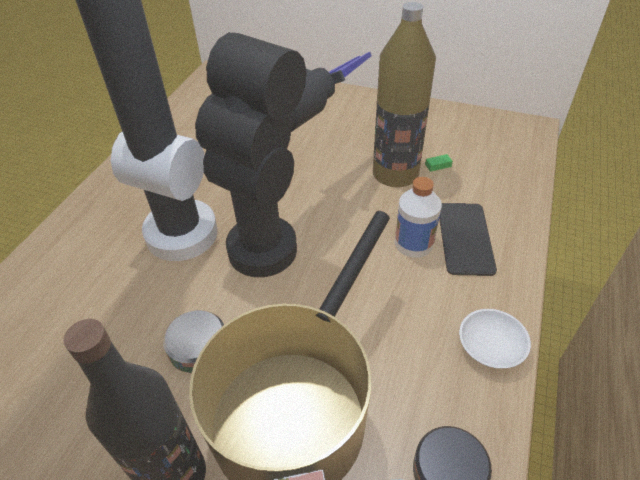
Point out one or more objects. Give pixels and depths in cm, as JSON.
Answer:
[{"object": "pot", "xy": [287, 385], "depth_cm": 69.1}, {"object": "phone", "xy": [466, 240], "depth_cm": 85.4}]

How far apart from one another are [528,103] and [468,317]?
57.8 cm

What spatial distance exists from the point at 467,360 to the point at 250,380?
29.5 centimetres

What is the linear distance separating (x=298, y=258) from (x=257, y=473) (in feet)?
1.26

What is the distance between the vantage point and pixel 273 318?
660mm

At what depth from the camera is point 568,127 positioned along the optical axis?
2.53 metres

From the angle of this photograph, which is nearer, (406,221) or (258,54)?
(258,54)

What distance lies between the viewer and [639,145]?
2424 mm

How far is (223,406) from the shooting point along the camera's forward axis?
0.67 metres

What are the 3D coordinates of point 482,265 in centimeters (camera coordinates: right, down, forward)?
(25.4, 4.0, 81.7)

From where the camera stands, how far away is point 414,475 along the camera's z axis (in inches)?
23.83

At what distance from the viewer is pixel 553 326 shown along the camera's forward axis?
1768 mm

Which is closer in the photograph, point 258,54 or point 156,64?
point 258,54

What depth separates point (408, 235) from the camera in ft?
2.66

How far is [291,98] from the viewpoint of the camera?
663mm

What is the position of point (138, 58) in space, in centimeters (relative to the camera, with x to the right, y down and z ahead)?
(-21.8, -21.8, 62.8)

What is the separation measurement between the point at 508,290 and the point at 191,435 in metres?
0.50

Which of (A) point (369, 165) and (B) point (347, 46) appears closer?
(A) point (369, 165)
